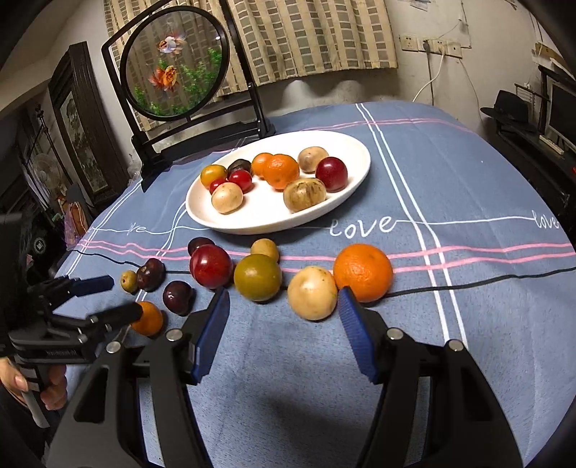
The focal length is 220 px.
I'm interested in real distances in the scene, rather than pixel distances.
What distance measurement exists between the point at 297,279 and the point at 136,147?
1.873ft

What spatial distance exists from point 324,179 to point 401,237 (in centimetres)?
10.9

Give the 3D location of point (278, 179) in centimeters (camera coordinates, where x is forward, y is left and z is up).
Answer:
(26.4, 0.8, 6.8)

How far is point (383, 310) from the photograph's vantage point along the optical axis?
143 millimetres

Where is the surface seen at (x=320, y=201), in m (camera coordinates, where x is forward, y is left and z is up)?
(0.217, -0.035, 0.033)

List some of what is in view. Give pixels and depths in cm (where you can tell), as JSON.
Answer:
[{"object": "orange fruit", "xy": [147, 318], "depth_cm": 16.3}, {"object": "black stand", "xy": [172, 61], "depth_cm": 33.0}, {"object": "white plate", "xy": [262, 224], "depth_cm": 19.6}, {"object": "pale fruit", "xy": [312, 293], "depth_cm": 14.2}, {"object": "thin black cable", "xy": [468, 285]}, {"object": "large orange", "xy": [363, 271], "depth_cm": 13.7}]

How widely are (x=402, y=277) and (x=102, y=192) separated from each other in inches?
77.36

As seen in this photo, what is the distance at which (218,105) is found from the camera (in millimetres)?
984

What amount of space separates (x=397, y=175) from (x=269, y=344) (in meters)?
0.24

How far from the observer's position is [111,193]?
1.29m

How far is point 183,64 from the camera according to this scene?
1.120 feet

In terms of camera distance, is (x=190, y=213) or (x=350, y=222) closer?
(x=350, y=222)

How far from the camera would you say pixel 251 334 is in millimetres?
159

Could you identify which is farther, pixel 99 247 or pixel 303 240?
pixel 99 247

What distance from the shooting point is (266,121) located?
0.45 m

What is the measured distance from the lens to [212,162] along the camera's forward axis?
0.46 m

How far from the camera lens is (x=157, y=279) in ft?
0.73
